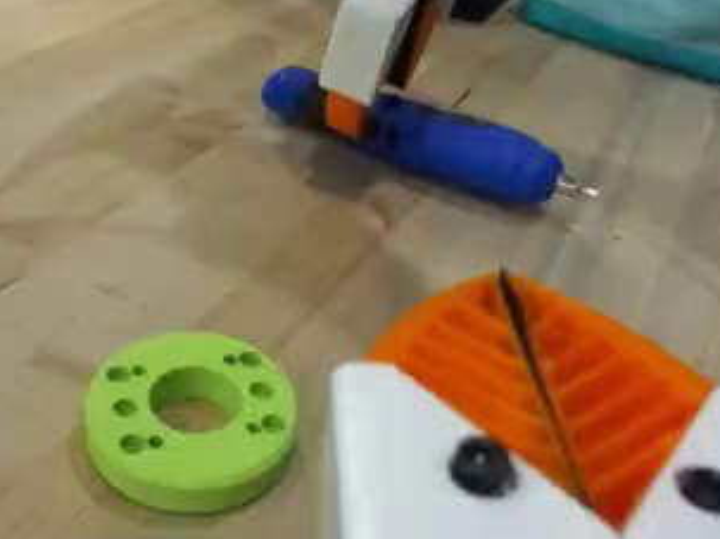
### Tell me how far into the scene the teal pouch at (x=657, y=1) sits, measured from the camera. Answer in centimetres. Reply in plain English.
The z-distance from the camera to the teal pouch at (x=657, y=1) is 80.9 cm.

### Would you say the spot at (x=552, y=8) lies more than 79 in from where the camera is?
no

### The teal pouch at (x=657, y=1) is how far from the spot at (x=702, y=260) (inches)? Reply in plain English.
A string stretched from the spot at (x=702, y=260) to the teal pouch at (x=657, y=1) would measure 14.0 in.

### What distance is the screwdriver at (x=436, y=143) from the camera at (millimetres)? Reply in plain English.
The z-distance from the camera to the screwdriver at (x=436, y=143) is 548 mm.

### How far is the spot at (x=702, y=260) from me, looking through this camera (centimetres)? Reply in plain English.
Along the camera's viewing axis, the spot at (x=702, y=260) is 55.2 cm out.

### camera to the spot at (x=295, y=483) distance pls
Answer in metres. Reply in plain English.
Relative to the camera, the spot at (x=295, y=483) sits at a depth of 0.354 m.

